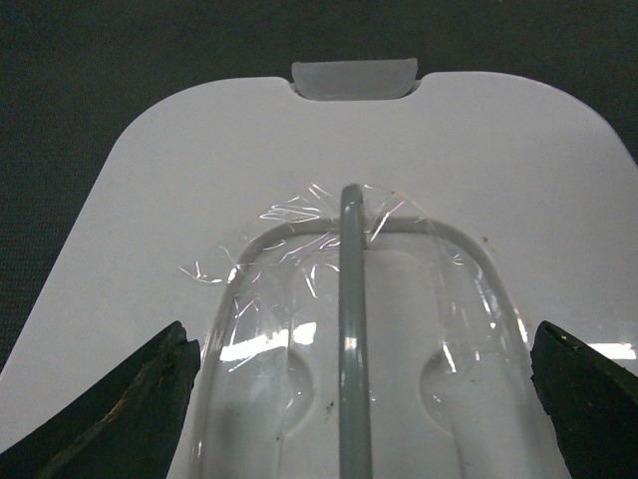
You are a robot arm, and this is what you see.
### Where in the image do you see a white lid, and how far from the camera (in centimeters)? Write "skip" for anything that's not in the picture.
<498, 161>, 16 cm

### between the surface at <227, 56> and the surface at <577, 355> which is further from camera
The surface at <227, 56> is the more distant one.

